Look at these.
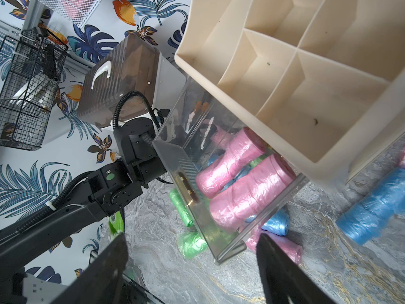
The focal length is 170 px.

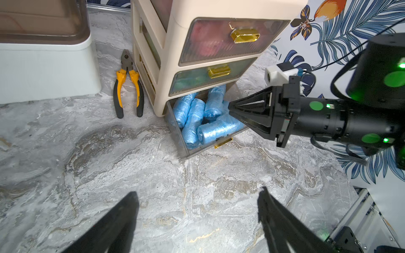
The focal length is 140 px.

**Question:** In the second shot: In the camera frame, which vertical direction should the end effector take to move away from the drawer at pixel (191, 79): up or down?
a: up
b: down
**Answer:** b

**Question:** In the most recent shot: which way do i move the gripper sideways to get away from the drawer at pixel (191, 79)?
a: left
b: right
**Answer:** b

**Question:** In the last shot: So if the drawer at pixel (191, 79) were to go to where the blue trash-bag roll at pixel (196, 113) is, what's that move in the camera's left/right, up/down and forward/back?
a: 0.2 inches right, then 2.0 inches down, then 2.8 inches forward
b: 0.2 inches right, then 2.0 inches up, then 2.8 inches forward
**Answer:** a

